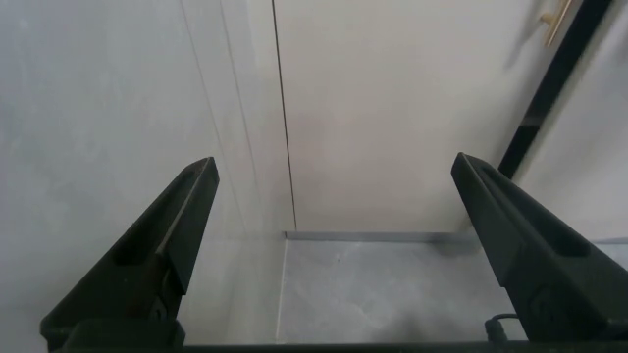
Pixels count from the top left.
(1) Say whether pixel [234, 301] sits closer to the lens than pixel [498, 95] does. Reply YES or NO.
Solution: YES
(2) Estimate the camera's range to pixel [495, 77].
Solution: About 20.6 in.
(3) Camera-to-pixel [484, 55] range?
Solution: Close to 19.6 in.
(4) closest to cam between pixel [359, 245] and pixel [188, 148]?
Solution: Should be pixel [188, 148].
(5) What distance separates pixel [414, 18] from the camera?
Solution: Looks like 18.1 in.
